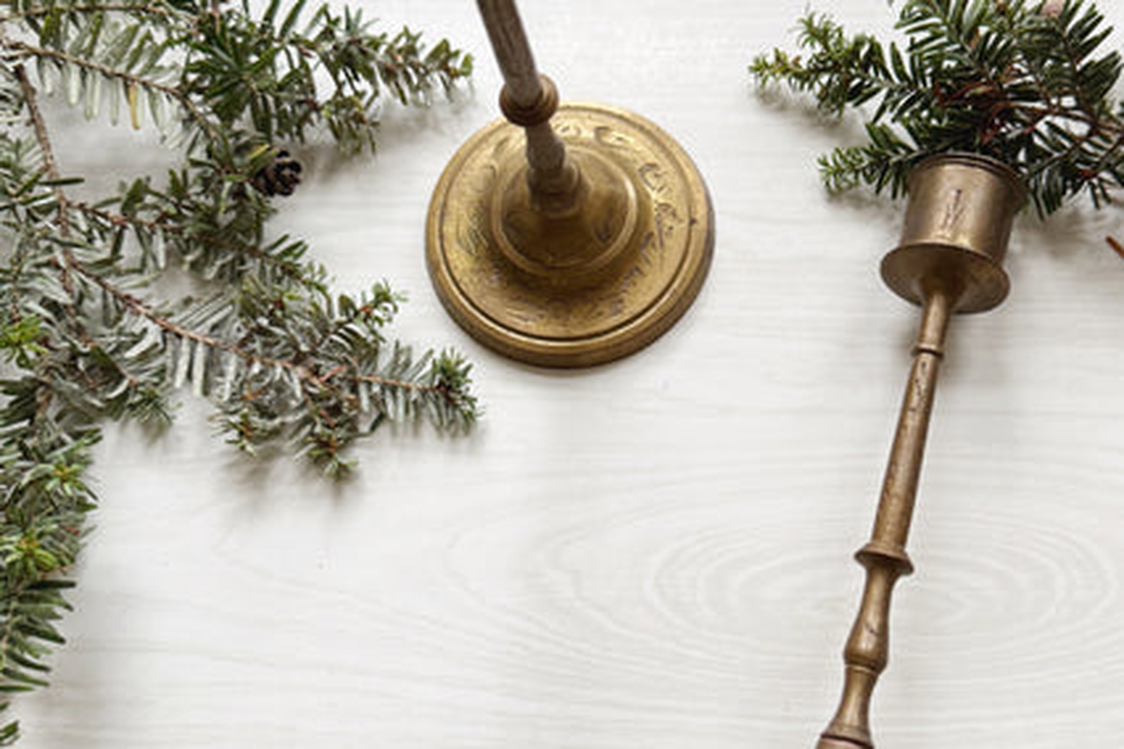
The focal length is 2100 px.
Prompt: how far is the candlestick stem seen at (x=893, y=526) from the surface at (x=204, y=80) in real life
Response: They're about 20.5 cm apart.

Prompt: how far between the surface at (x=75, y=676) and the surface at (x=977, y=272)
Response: About 25.3 cm, straight-line.

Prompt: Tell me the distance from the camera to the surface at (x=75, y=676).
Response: The depth is 54.3 cm.

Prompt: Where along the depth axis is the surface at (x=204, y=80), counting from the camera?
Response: It's 53.0 cm away.

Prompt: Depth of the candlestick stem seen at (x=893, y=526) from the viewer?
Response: Close to 50.7 cm.

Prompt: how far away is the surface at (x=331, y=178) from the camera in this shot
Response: Approximately 56.8 cm.

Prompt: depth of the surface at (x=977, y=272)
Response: 52.5 cm.

